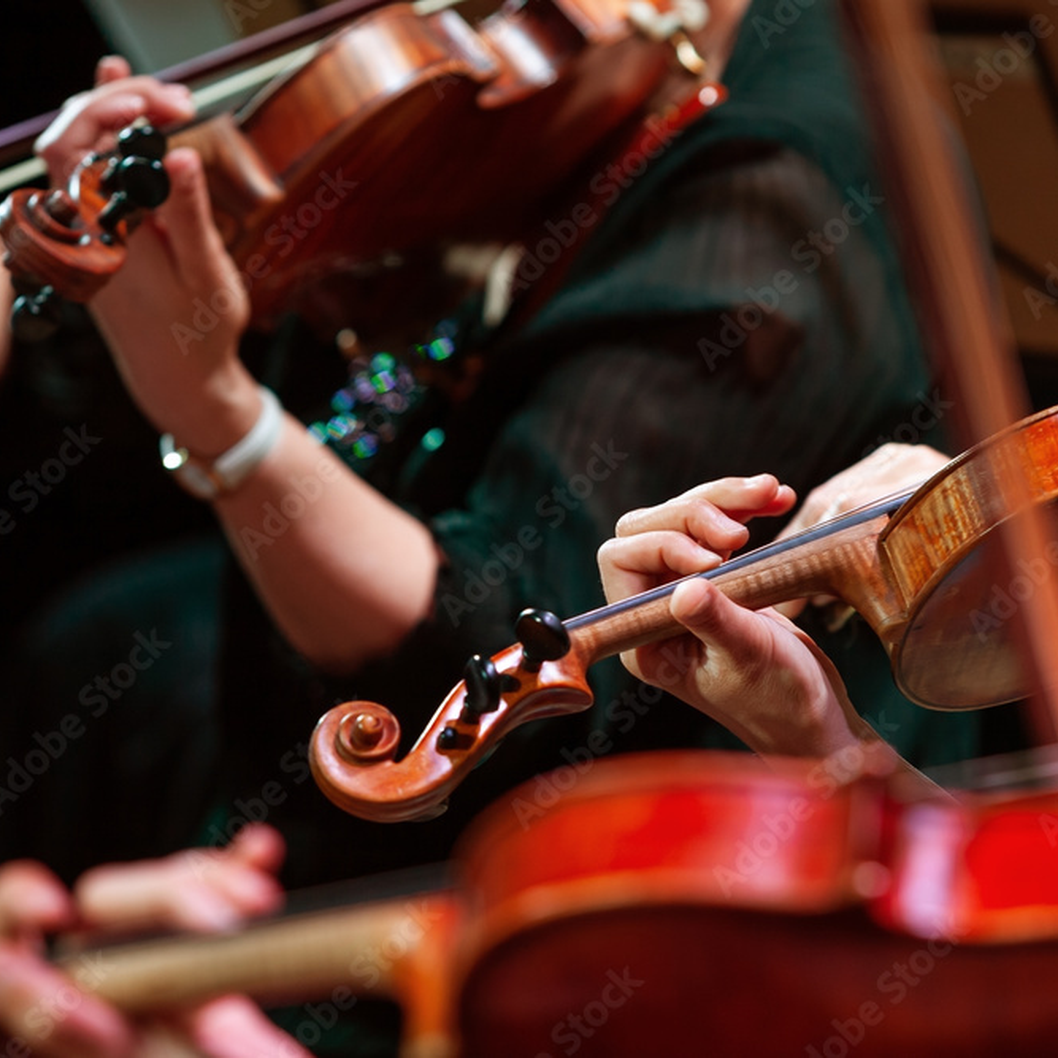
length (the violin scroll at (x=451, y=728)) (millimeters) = 105
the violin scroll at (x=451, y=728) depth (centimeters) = 88.7
